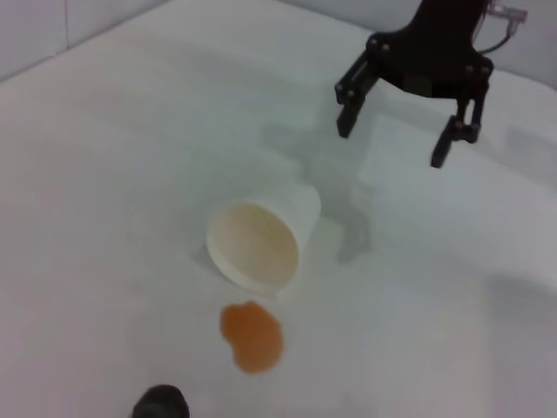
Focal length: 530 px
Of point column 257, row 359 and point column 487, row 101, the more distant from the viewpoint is point column 487, row 101.
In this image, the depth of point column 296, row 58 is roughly 72.8 cm.
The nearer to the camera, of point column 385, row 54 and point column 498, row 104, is point column 385, row 54.
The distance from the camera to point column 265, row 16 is 83.1 cm.
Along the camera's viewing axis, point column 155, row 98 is 57.1 cm out.
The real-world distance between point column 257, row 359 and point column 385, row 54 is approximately 23.1 cm.
